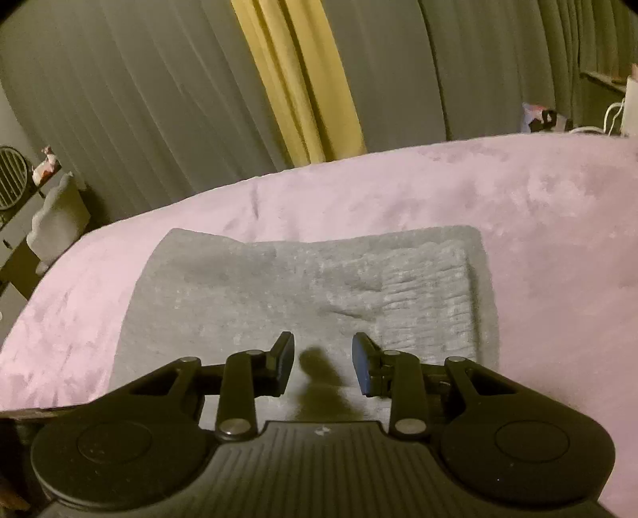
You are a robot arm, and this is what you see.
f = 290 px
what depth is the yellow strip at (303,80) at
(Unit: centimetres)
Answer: 93
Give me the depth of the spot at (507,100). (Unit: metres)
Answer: 0.84
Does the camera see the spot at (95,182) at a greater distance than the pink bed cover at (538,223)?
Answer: Yes.
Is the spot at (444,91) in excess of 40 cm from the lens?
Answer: Yes.
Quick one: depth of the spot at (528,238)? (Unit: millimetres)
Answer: 254
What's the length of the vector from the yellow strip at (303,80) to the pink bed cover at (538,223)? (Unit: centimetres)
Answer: 98
